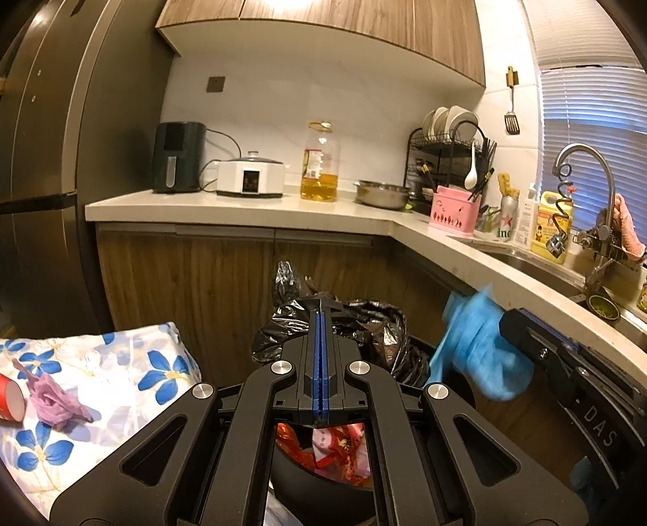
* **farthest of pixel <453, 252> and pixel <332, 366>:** pixel <453, 252>
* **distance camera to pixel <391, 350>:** 11.9 cm
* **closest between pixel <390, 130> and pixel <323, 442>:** pixel <323, 442>
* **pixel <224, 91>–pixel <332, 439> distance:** 135.5 cm
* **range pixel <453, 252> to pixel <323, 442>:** 41.4 cm
